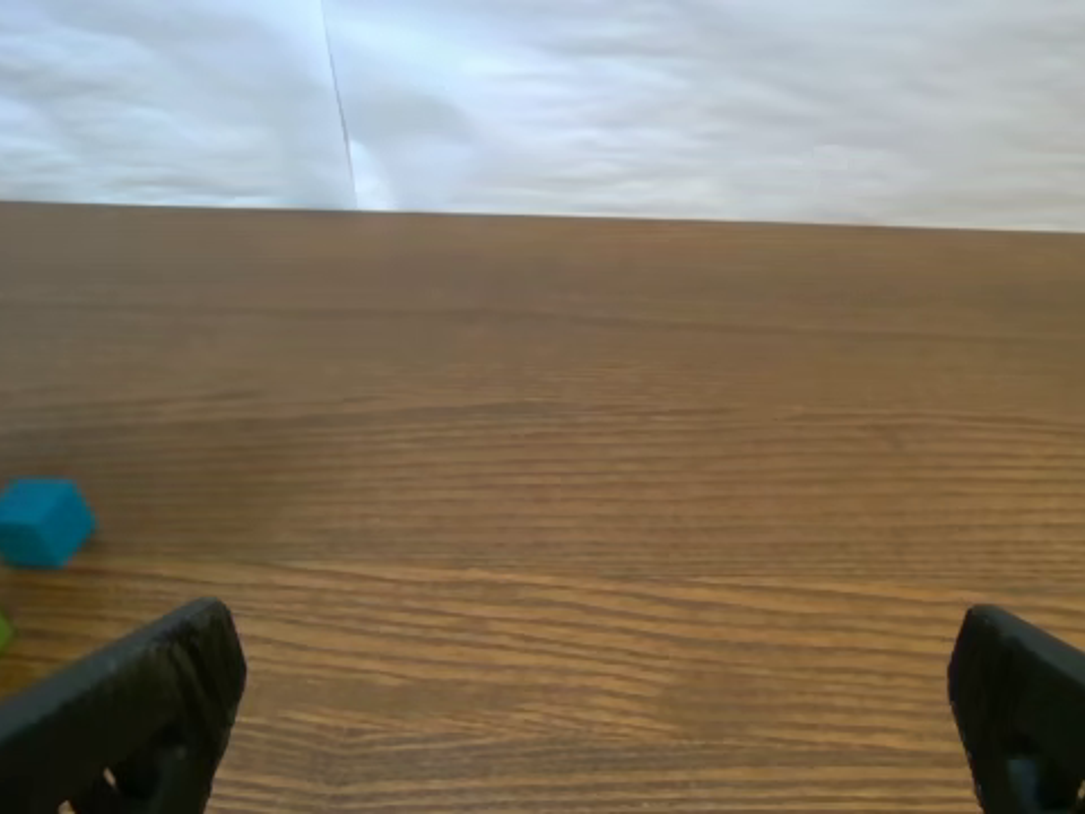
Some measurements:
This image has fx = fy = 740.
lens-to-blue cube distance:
30.2 cm
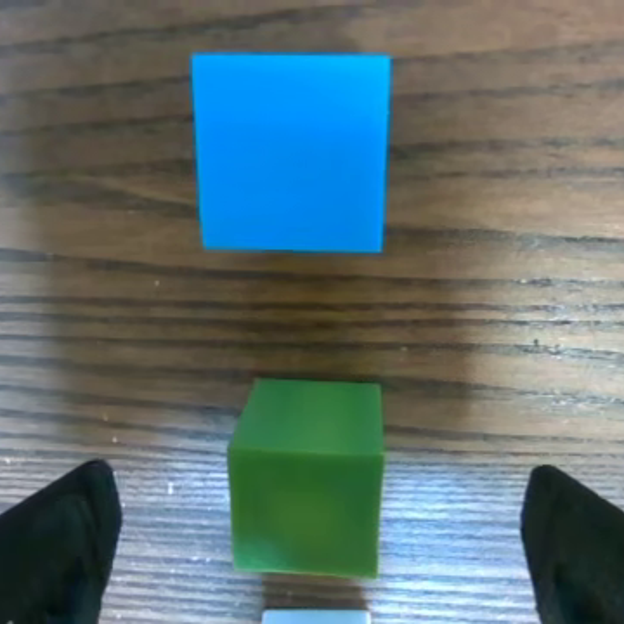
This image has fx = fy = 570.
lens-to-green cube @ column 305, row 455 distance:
9.2 cm
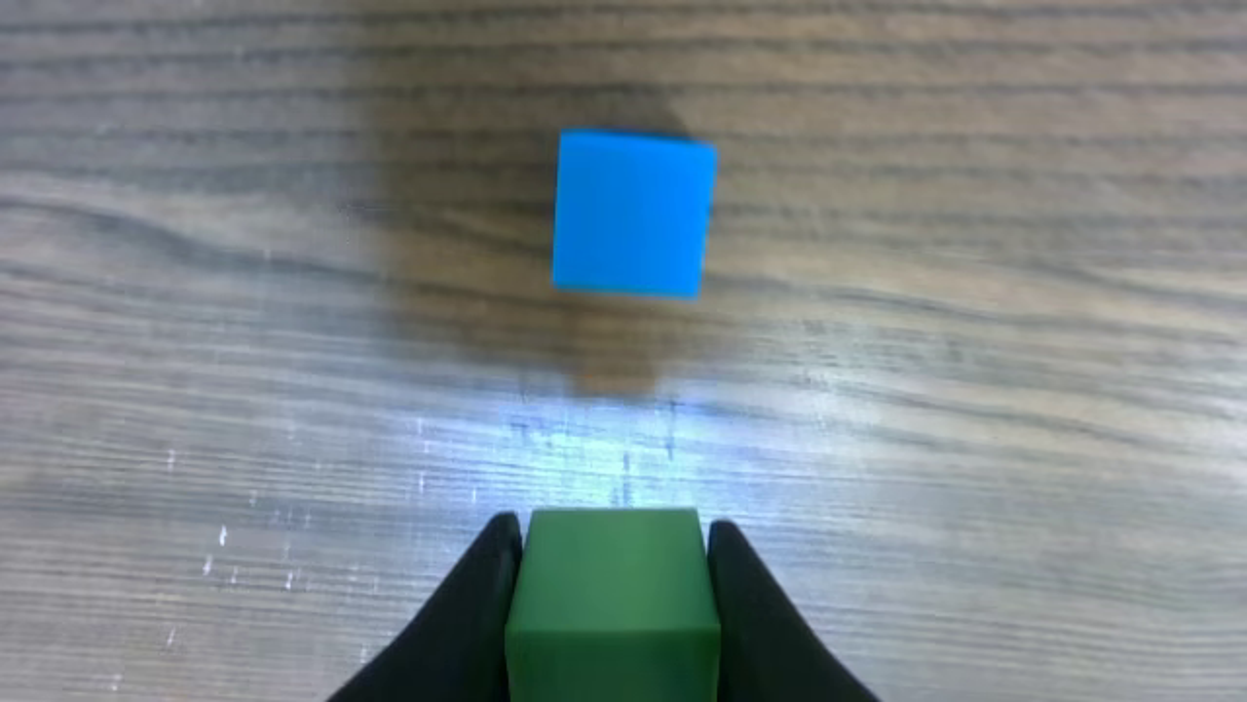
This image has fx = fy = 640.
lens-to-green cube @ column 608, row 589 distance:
8.0 cm
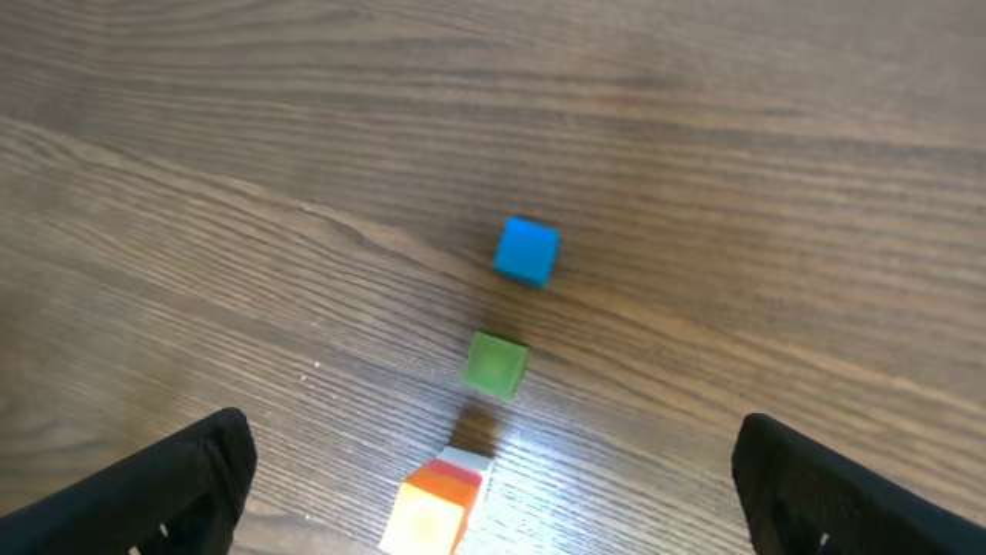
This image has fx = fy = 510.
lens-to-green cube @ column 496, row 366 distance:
24.0 cm
